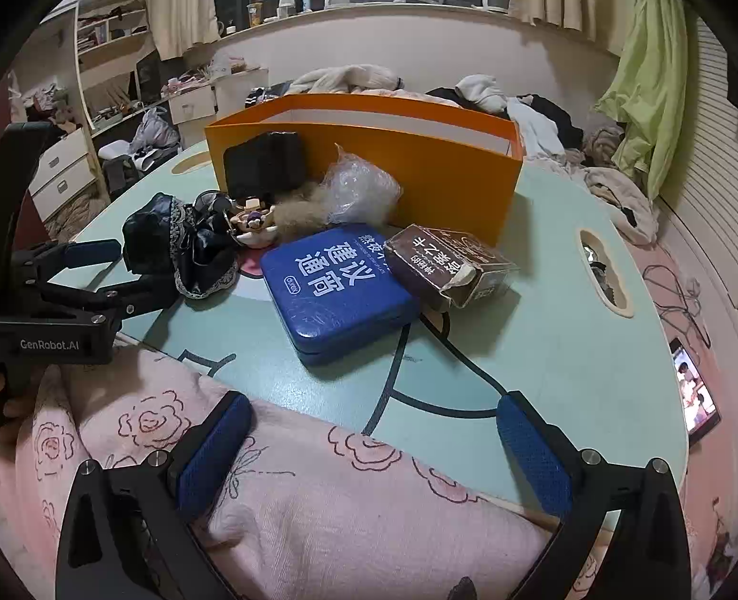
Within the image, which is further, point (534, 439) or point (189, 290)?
point (189, 290)

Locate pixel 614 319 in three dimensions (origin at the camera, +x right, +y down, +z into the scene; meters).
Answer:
(0.161, 0.011, 0.142)

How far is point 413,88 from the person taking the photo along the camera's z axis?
1051 mm

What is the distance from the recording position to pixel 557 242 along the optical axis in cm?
19.4

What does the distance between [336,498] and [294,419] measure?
3.8 centimetres

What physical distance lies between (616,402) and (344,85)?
1333 millimetres

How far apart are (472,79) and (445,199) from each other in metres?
1.013

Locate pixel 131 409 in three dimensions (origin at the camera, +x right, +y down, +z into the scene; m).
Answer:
(-0.093, 0.041, 0.081)

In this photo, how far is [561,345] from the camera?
130 millimetres

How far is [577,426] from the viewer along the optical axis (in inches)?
3.93

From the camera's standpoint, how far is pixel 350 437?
9.4cm

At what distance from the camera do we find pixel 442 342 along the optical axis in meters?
0.133

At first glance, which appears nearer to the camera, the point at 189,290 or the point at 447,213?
the point at 189,290

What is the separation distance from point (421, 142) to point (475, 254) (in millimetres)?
68

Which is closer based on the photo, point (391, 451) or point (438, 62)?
point (391, 451)

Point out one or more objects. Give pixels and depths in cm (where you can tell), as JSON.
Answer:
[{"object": "worn brown paper carton", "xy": [448, 268], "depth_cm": 11.2}, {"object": "crinkly clear plastic bag", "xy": [362, 189]}, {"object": "matt orange cardboard box", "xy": [422, 168], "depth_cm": 14.9}, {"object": "glossy blue tin", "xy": [338, 287], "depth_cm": 12.6}]

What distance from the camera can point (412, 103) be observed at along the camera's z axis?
22.5 cm

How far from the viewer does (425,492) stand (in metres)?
0.076
